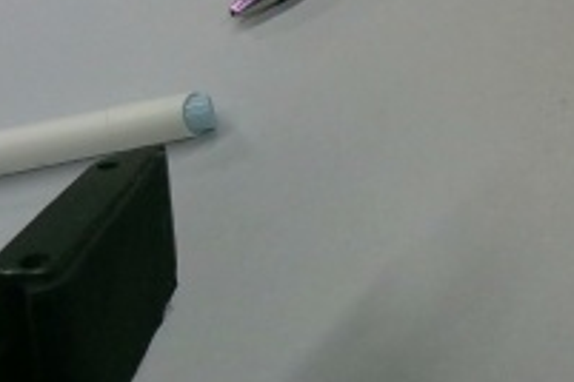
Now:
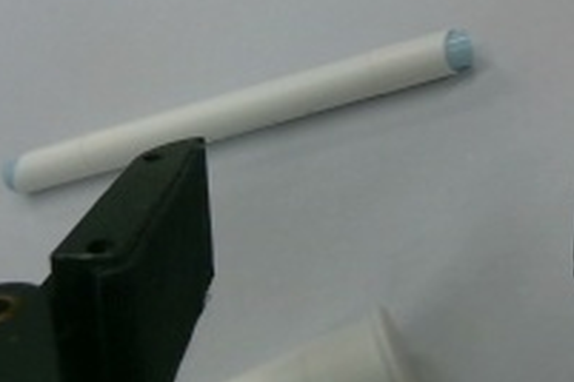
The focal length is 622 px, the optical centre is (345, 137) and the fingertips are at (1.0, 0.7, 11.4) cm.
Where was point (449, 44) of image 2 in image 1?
[192, 106]
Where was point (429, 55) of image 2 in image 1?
[169, 116]
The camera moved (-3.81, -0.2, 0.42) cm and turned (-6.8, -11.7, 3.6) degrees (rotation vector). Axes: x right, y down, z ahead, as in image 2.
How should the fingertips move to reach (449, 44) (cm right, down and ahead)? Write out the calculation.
Same point in image 1: (192, 106)
Lens distortion: small
Corrected for the turn = (192, 106) rotated by (6.8, 11.7, -3.6) degrees = (317, 39)
Parallax in x = 317 - 449 = -132 px
Pixels from centre = 317 - 345 = -28 px
Depth = (focal length * move right - pixels from centre * move ahead) / parallax = (622 * (-3.81) - (-28) * 0.42) / (-132) = (-2369.82 - (-11.76)) / (-132) = -2358.06 / (-132) = 17.9 cm
Right of the camera = (x - centre x) * depth / focal length = (449 - 345) * 17.9 / 622 = 3.0 cm
Down from the camera = (y - centre y) * depth / focal length = (44 - 137) * 17.9 / 622 = -2.7 cm
From the fingertips = (right, down, depth) - fingertips = (3.0, -2.7, 17.9) - (1.0, 0.7, 11.4) = (2.0, -3.4, 6.5) cm
Between the fingers? no
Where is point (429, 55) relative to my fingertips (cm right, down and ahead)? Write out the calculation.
Same point in image 1: (169, 116)
Lens distortion: small
Corrected for the turn = (169, 116) rotated by (6.8, 11.7, -3.6) degrees = (296, 50)
Parallax in x = 296 - 429 = -133 px
Pixels from centre = 296 - 345 = -49 px
Depth = (focal length * move right - pixels from centre * move ahead) / parallax = (622 * (-3.81) - (-49) * 0.42) / (-133) = (-2369.82 - (-20.58)) / (-133) = -2349.24 / (-133) = 17.7 cm
Right of the camera = (x - centre x) * depth / focal length = (429 - 345) * 17.7 / 622 = 2.4 cm
Down from the camera = (y - centre y) * depth / focal length = (55 - 137) * 17.7 / 622 = -2.3 cm
From the fingertips = (right, down, depth) - fingertips = (2.4, -2.3, 17.7) - (1.0, 0.7, 11.4) = (1.4, -3.0, 6.3) cm
Between the fingers? no
